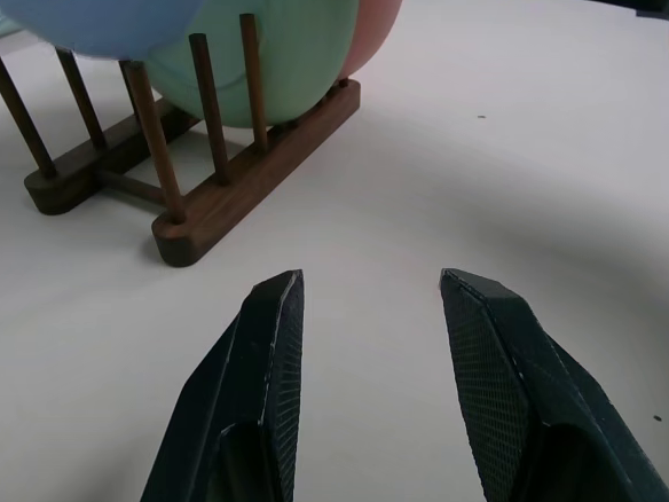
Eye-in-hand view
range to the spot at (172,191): 21.2 centimetres.
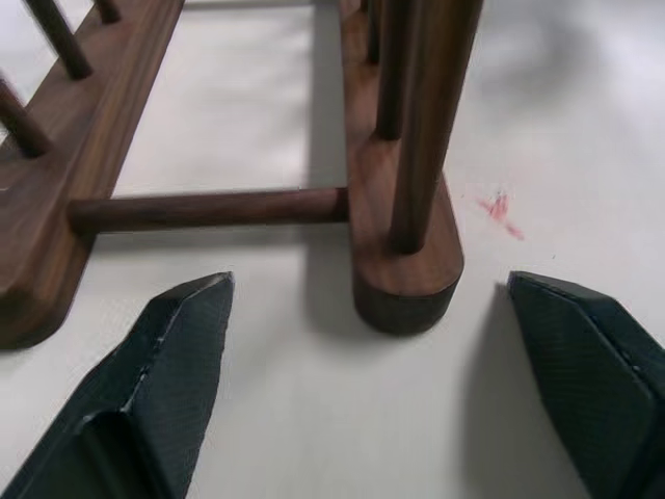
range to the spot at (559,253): 10.8 centimetres.
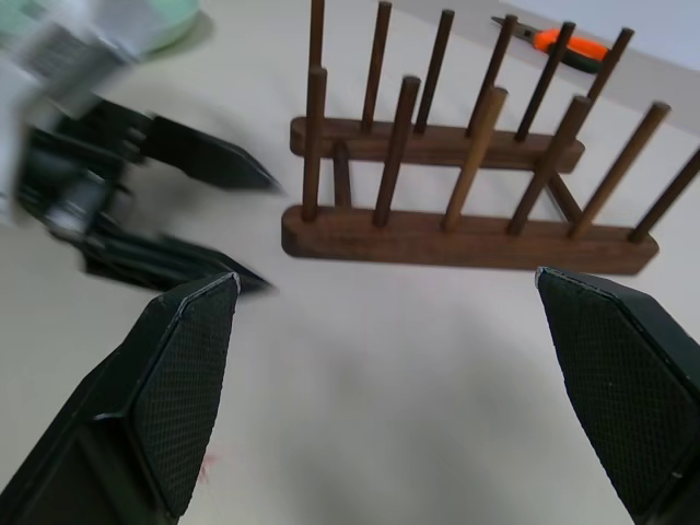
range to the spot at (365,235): 22.1 centimetres.
